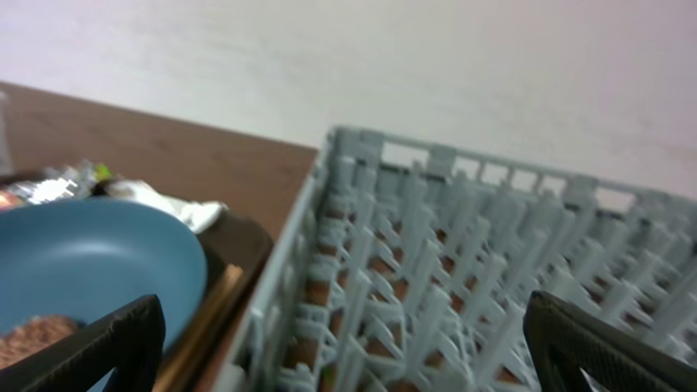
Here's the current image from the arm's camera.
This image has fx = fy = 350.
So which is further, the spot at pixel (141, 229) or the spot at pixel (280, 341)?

The spot at pixel (141, 229).

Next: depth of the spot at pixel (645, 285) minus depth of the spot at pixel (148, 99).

About -21.4 centimetres.

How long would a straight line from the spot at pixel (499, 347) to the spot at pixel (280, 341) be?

About 16.6 centimetres.

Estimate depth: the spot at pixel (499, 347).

About 27.0 centimetres.

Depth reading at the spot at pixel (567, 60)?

About 52.0 centimetres.

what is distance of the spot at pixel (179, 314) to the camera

About 25.1 centimetres.

